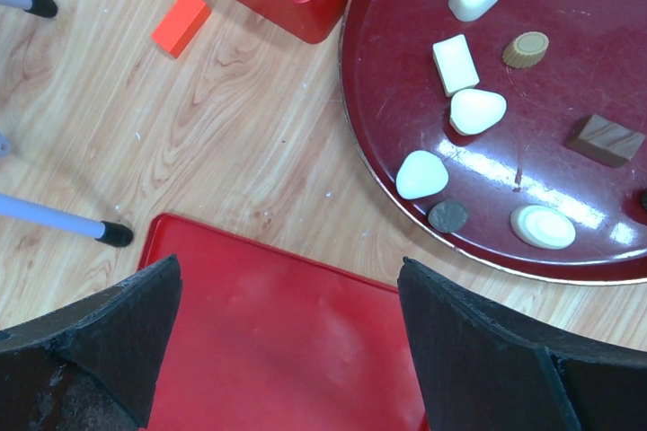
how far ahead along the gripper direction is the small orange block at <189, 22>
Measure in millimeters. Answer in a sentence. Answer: Projected onto the approach axis, the distance from the fingertips to the small orange block at <189, 22> comes to 246 mm.
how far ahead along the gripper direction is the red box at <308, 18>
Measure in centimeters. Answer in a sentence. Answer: The approach-axis offset between the TCP and the red box at <308, 18> is 19.7 cm.
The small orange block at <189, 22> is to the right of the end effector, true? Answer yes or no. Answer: No.
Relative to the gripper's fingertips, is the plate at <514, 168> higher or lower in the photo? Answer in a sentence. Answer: The plate at <514, 168> is higher in the photo.
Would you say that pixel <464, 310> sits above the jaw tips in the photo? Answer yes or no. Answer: No.
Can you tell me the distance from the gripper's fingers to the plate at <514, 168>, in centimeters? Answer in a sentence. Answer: Right now, the plate at <514, 168> is 19.9 cm from the gripper tips.
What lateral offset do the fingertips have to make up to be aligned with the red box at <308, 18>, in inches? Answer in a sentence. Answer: To line the gripper up with the red box at <308, 18>, it needs to move 0.5 in right.
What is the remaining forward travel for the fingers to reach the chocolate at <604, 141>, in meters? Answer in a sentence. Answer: The chocolate at <604, 141> lies ahead of the gripper tips, along the gripper axis, by 0.109 m.
